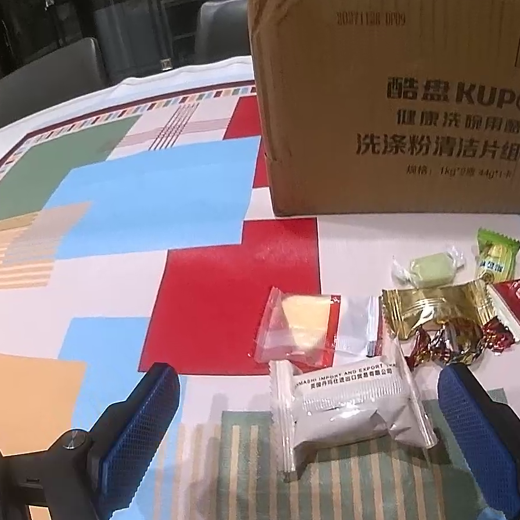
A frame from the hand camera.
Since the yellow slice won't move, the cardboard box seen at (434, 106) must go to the left in the image to meet it.
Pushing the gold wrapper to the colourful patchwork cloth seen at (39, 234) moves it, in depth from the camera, farther
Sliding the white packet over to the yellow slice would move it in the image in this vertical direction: up.
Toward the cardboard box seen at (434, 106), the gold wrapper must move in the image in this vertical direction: up.
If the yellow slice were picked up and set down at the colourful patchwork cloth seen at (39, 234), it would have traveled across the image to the left.
